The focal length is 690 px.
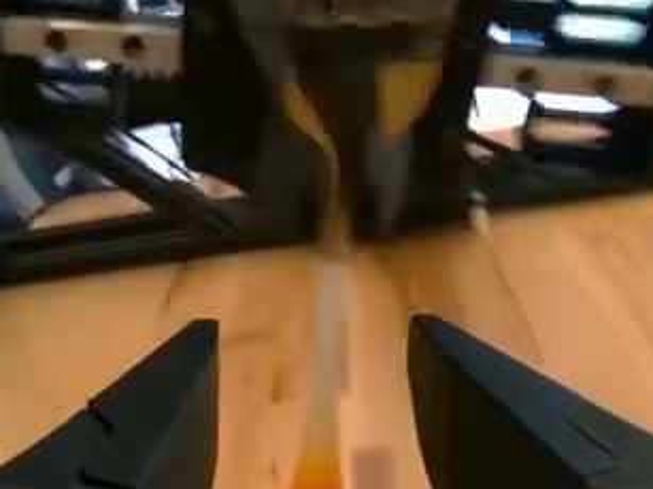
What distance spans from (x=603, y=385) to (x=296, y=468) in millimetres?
152

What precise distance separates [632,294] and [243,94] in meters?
0.31

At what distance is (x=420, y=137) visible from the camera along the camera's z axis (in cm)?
17.9

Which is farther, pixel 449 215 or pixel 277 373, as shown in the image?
pixel 449 215

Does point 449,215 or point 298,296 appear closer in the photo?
point 298,296

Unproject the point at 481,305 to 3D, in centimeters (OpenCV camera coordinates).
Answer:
(9.0, 3.6, 42.3)

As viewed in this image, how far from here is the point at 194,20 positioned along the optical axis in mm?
165

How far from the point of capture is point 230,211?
539mm

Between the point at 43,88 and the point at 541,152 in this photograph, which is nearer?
the point at 43,88

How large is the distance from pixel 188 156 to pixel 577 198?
40.5cm

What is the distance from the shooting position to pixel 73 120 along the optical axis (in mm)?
196

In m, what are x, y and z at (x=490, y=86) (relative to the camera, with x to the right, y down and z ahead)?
(0.044, -0.043, 0.193)

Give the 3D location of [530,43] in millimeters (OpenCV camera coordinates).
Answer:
(56, -56, 197)

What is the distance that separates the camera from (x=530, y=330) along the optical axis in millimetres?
393

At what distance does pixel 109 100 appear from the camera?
0.20 metres

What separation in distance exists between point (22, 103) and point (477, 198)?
1.211 ft

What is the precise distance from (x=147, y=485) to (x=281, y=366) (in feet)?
1.13

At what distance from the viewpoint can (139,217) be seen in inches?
22.87

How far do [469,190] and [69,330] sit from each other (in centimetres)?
30.5

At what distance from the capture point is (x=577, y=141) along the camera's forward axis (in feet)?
0.69

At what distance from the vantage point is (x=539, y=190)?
1.719 ft

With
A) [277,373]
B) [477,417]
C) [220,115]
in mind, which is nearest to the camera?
[477,417]

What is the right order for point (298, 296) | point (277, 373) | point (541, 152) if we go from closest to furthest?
point (541, 152) < point (277, 373) < point (298, 296)
